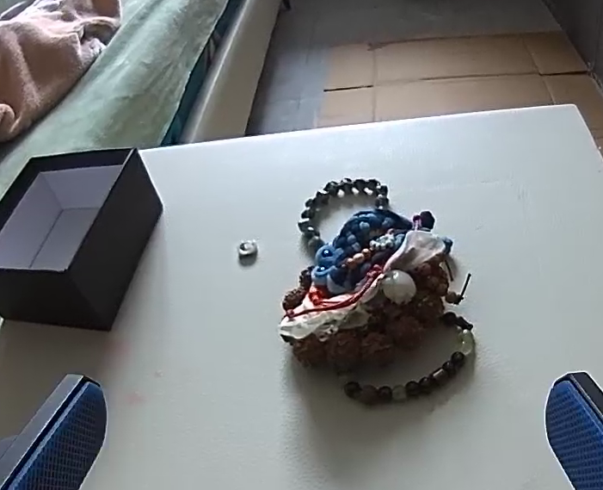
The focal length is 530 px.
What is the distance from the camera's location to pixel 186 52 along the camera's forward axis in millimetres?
767

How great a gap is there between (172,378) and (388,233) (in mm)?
148

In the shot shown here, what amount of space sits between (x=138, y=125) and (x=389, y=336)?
0.46 meters

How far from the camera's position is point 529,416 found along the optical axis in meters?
0.23

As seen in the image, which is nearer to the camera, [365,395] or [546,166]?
[365,395]

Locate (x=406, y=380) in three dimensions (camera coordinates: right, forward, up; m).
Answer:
(0.054, 0.264, -0.070)

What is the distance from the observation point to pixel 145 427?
0.28 metres

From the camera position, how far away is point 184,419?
27.5 centimetres

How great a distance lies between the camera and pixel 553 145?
0.35 meters

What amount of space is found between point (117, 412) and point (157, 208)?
163 mm

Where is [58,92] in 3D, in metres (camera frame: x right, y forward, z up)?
(-0.295, 0.572, 0.180)

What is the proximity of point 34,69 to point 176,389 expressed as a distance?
479 mm

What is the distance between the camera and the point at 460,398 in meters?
0.25

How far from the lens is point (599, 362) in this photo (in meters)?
0.24

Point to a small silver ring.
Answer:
(248,250)

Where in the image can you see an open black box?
(66, 233)

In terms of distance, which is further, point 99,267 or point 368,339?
point 99,267

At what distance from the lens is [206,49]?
2.941ft

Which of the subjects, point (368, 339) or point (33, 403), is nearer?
point (368, 339)

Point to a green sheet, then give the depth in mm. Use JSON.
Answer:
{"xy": [162, 49], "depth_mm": 680}
